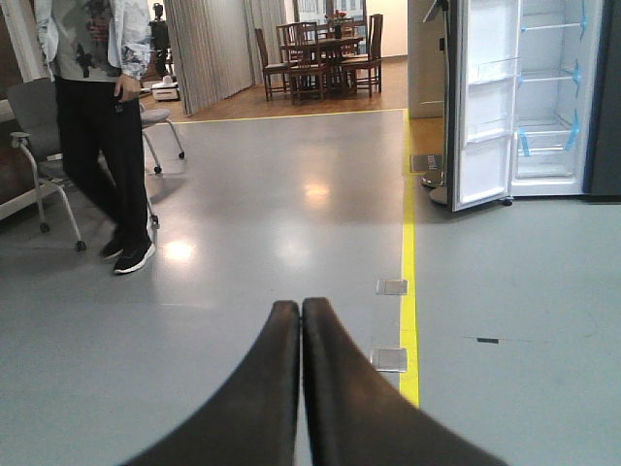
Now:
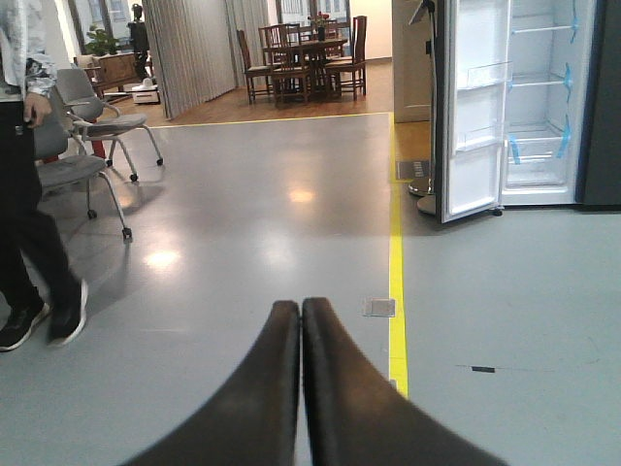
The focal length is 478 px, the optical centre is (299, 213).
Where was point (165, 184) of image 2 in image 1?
[187, 176]
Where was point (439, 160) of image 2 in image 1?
[450, 152]
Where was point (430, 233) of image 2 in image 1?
[441, 221]
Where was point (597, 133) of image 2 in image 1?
[604, 126]
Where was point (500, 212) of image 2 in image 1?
[509, 202]
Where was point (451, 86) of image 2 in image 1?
[463, 81]
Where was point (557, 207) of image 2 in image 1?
[565, 197]
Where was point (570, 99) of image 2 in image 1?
[578, 94]
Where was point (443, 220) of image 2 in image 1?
[454, 209]
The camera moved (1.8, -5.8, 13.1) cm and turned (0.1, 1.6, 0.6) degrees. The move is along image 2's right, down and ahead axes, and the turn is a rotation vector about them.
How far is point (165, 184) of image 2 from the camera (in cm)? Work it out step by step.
Same point in image 1: (187, 176)
Lens distortion: small
With the camera's turn undone = (187, 176) rotated by (-0.1, -1.6, -0.6) degrees = (172, 178)
Shift in x = 172 - 165 = 7 px, too small to triangulate
Depth by eye ≈ 366.0 cm
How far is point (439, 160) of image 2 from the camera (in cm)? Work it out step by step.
Same point in image 1: (450, 152)
Lens distortion: small
With the camera's turn undone = (450, 152) rotated by (-0.1, -1.6, -0.6) degrees = (435, 152)
Shift in y = 152 - 160 = -8 px, too small to triangulate
Depth by eye ≈ 223.9 cm
